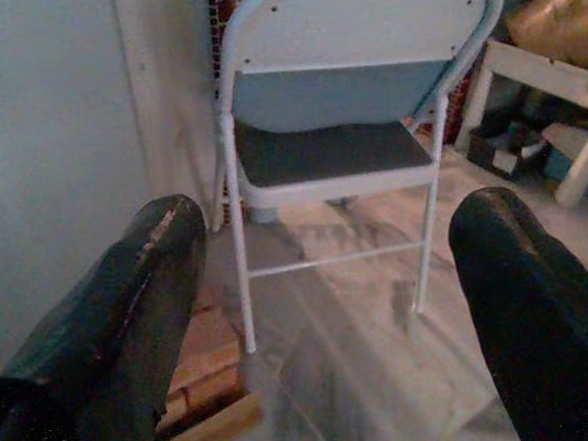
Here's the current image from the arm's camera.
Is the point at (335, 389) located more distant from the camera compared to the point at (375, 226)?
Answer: no
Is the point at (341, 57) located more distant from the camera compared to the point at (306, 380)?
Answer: no
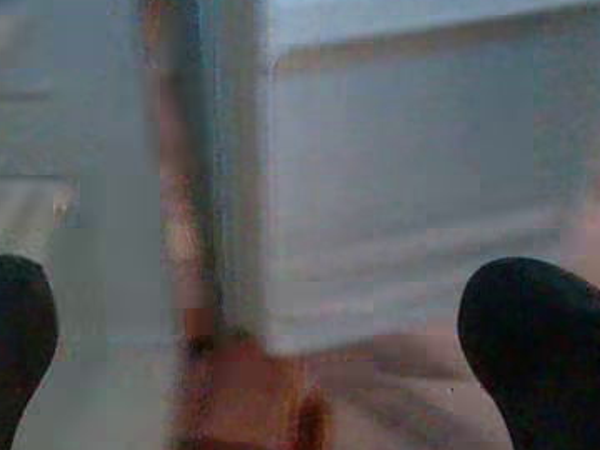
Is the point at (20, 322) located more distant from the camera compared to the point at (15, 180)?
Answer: no
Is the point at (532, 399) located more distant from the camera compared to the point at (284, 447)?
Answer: no
